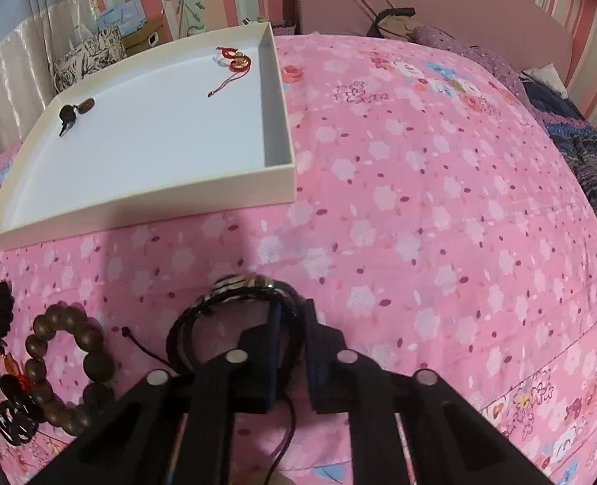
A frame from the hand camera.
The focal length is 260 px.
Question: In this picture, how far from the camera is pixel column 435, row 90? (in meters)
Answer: In this image, the depth of pixel column 435, row 90 is roughly 0.197 m.

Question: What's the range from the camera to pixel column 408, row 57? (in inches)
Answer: Pixel column 408, row 57 lies at roughly 9.1 in from the camera.

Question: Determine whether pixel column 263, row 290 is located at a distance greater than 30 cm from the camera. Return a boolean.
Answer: false

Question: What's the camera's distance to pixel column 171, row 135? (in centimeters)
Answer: Pixel column 171, row 135 appears at a camera distance of 18.4 cm.

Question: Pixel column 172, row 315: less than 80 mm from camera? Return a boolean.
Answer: false

